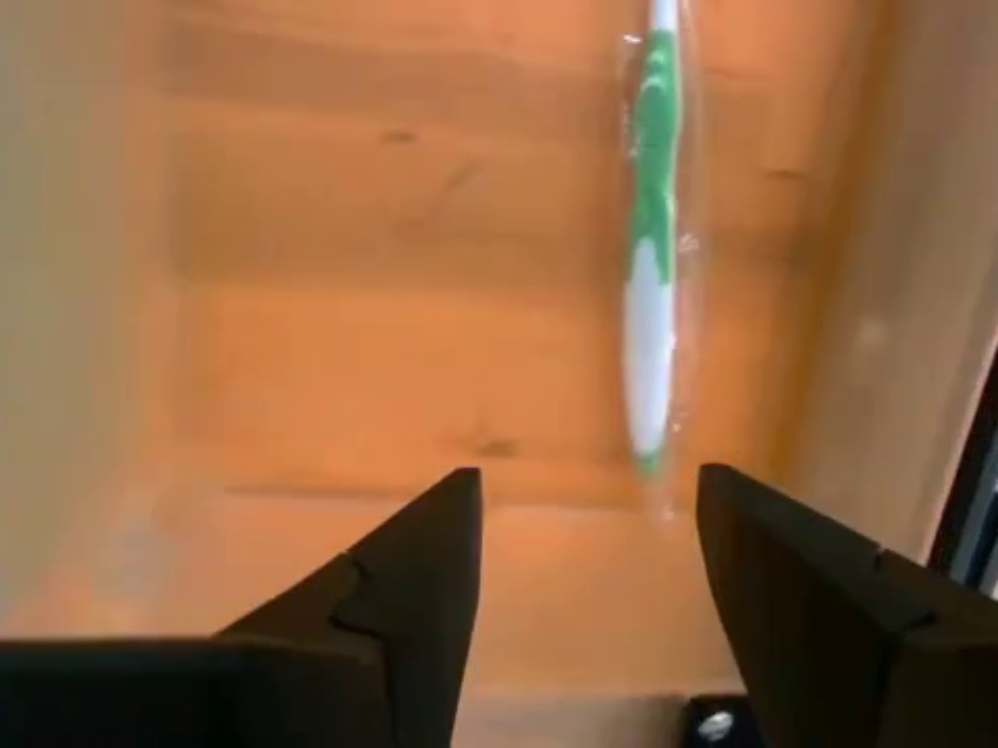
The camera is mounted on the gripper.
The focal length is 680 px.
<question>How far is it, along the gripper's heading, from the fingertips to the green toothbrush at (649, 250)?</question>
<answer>8.7 centimeters</answer>
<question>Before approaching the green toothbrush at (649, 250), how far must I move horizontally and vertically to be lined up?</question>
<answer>2.0 centimeters to the right, then 2.2 centimeters up</answer>
